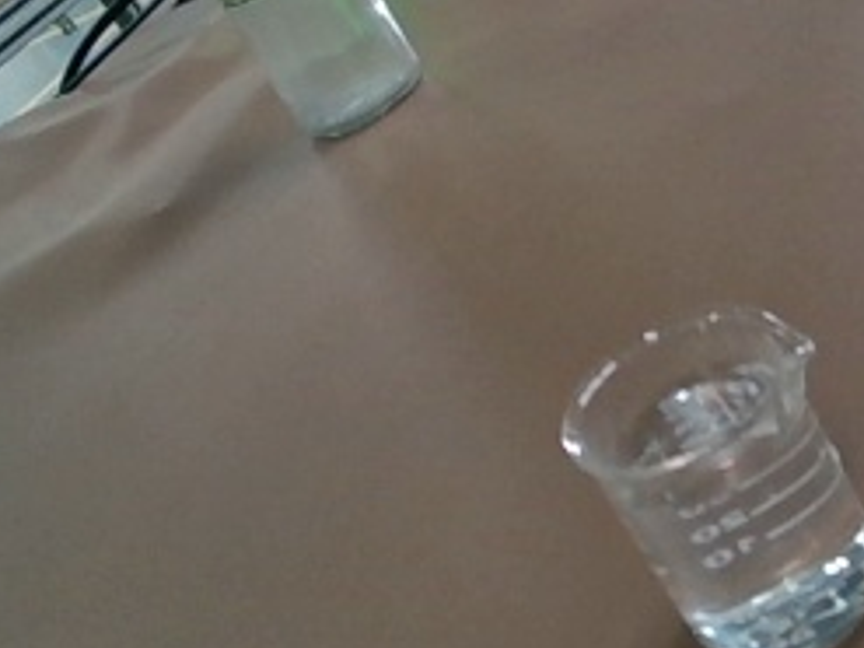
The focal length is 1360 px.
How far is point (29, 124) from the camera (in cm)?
106.3
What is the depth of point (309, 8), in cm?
66.6
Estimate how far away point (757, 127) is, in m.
0.49
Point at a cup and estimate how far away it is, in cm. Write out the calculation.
Location: (729, 562)
Edge pixels: (648, 556), (823, 433)
Apparent size = sqrt((823 - 648)^2 + (556 - 433)^2) = 214 px
Real size ≈ 4.3 cm
Distance from the camera = focal length * real size / apparent size = 1360 * 4.3 / 214 = 27.3 cm
